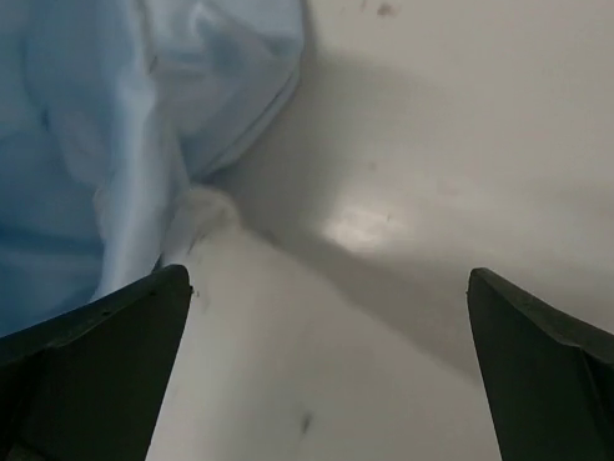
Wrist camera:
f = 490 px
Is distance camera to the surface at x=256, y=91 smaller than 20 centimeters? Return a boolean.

false

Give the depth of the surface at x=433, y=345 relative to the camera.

about 29.4 centimeters

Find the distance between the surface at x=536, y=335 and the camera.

about 9.3 centimeters

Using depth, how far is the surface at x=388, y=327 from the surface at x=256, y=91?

about 16.8 centimeters

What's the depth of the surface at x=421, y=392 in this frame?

about 29.7 centimeters

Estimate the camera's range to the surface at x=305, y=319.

about 31.7 centimeters

